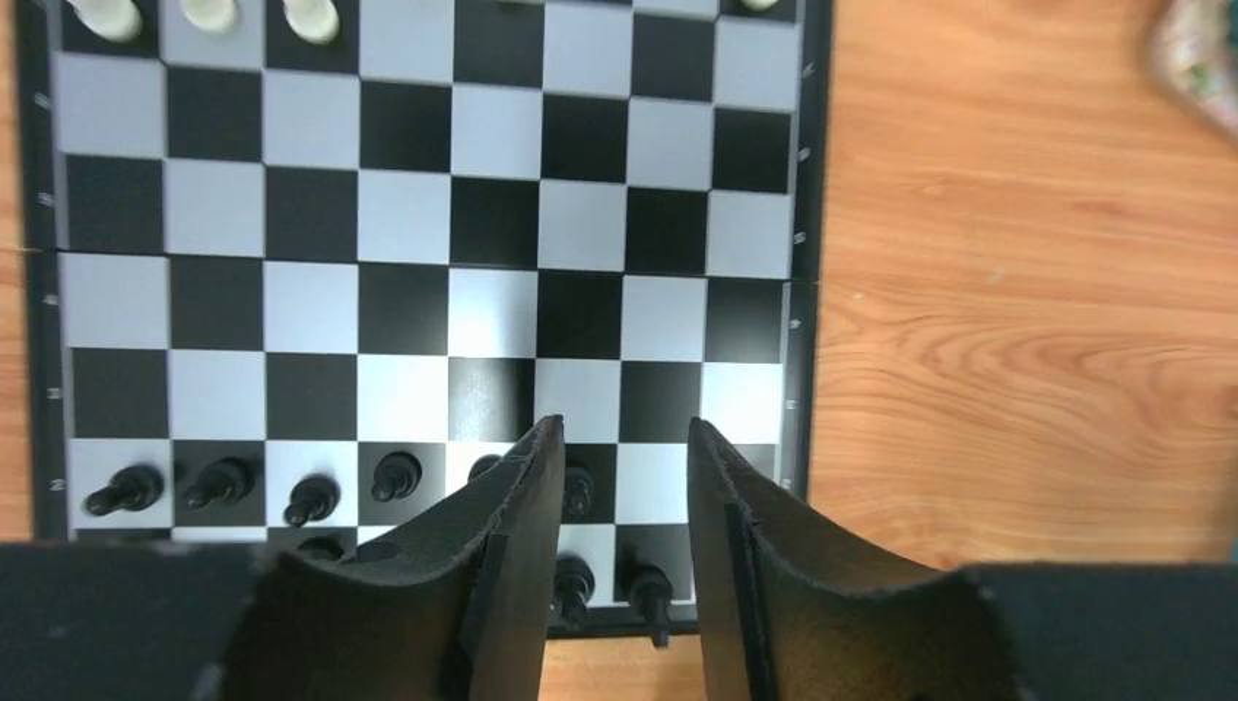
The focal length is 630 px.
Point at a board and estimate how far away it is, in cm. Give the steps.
Pixel: (435, 230)
Edges: (29, 317), (815, 317)
Span in the image = 815 - 29 = 786 px
Physical span ≈ 27.7 cm
Distance = focal length × physical span / span in the image = 630 × 27.7 / 786 = 22.2 cm
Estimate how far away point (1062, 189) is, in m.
0.274
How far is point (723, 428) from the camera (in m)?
0.245
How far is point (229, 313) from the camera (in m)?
0.218
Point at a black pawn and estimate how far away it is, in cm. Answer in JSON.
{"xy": [130, 492], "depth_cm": 20.9}
